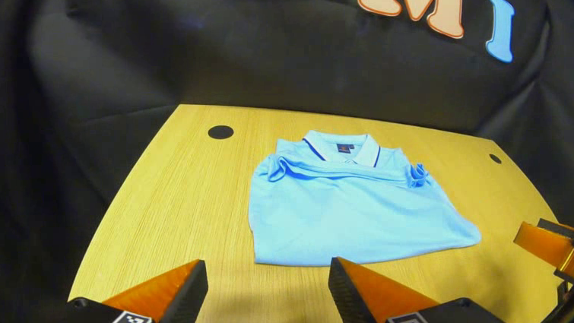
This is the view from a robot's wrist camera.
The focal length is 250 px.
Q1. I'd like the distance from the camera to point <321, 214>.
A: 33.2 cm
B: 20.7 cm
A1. A: 33.2 cm

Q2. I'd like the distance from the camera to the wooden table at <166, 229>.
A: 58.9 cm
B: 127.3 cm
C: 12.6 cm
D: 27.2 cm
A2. D: 27.2 cm

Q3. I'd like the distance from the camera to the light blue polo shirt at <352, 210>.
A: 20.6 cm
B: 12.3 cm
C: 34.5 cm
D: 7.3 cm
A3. C: 34.5 cm

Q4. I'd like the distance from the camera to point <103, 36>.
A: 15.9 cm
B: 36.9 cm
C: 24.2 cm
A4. B: 36.9 cm

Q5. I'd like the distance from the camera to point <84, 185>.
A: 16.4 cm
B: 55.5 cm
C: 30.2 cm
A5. B: 55.5 cm

